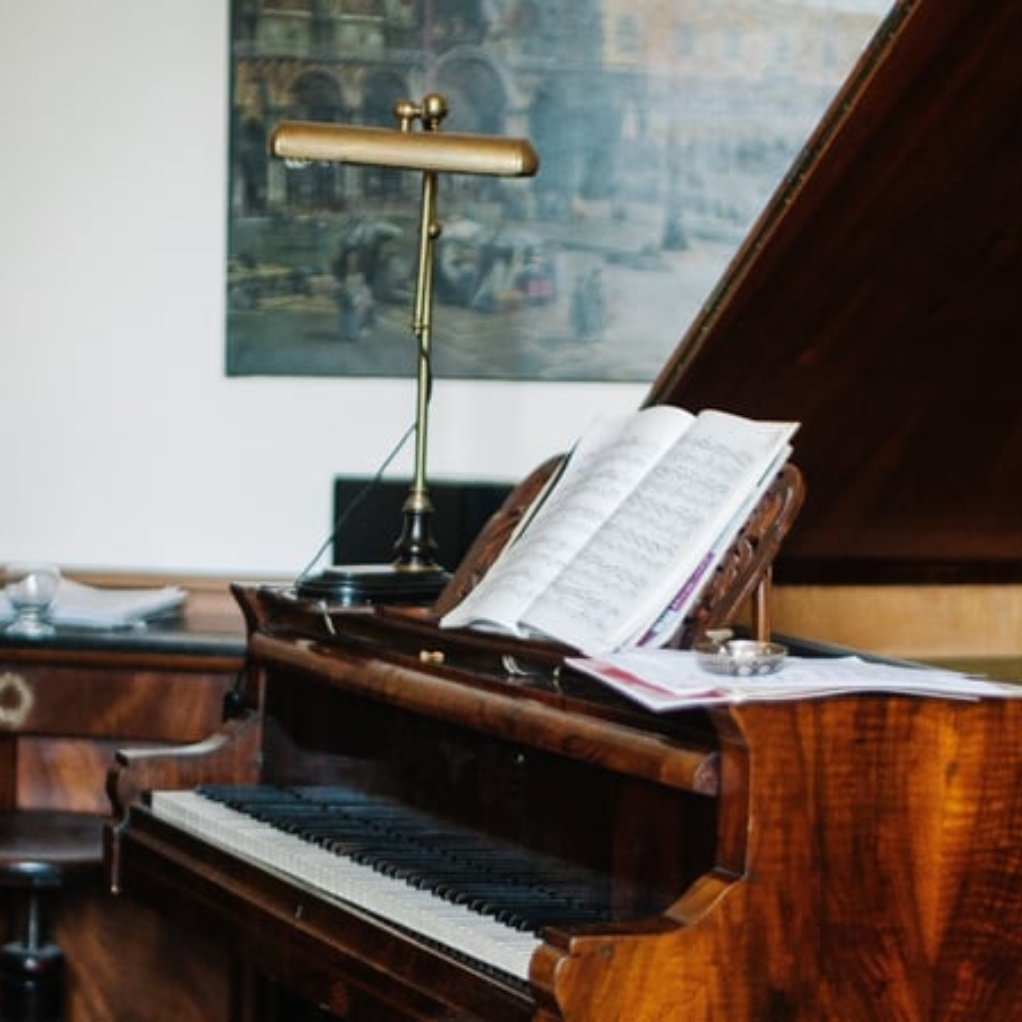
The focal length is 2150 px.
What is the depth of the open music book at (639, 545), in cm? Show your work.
Endpoints: (439, 625), (797, 424)
Actual size ≈ 46.1 cm
Size in pixels = √((797 − 439)² + (625 − 424)²) = 411 px
Distance from the camera = focal length × actual size / size in pixels = 2150 × 46.1 / 411 = 241.2 cm
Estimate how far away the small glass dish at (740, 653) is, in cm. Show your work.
Endpoints: (694, 644), (782, 666)
Actual size ≈ 8.9 cm
Size in pixels = √((782 − 694)² + (666 − 644)²) = 91 px
Distance from the camera = focal length × actual size / size in pixels = 2150 × 8.9 / 91 = 210.3 cm
